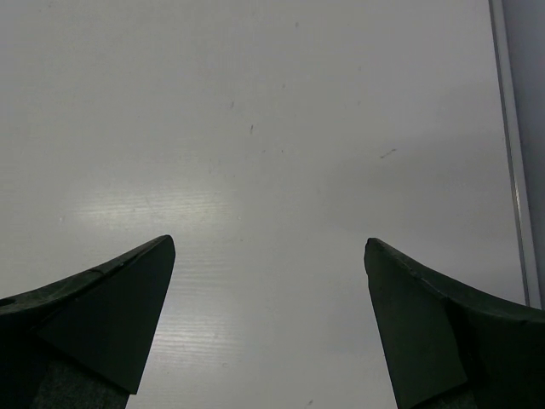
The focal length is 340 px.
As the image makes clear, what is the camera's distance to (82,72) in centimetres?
40.2

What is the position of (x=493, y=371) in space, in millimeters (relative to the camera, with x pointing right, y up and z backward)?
(39, -31, -60)

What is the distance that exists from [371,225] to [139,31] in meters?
0.356

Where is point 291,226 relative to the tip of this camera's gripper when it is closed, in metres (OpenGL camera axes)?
(0.018, -0.006, -0.207)

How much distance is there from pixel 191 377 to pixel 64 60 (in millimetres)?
401

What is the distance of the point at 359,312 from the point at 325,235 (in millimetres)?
85

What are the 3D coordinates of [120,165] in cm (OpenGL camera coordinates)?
(-18.2, 4.2, -38.2)

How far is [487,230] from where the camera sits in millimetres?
337

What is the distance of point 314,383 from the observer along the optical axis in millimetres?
335

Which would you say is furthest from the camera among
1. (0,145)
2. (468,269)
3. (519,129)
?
(0,145)

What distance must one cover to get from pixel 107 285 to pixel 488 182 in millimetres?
364

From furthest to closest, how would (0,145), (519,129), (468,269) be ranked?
(0,145), (519,129), (468,269)

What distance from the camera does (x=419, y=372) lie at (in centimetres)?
9.0

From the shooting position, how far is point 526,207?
13.35 inches

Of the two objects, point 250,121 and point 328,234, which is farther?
point 250,121

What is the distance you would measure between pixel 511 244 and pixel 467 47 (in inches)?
8.44

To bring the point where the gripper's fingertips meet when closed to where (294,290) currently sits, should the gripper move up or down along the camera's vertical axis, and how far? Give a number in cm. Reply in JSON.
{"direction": "down", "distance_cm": 7.3}

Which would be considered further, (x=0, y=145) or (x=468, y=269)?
(x=0, y=145)

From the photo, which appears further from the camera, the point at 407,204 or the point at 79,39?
the point at 79,39

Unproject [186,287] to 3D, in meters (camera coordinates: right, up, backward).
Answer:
(-0.099, -0.091, -0.358)

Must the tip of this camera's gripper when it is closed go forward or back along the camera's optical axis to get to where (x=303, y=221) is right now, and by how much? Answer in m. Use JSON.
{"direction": "forward", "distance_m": 0.206}

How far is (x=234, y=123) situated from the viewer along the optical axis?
0.376m

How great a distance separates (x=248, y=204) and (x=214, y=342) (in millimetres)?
149

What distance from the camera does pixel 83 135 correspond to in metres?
0.391

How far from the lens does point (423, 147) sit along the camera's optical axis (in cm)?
35.3

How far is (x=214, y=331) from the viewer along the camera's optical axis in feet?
1.149

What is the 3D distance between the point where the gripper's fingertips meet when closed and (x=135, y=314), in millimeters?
60
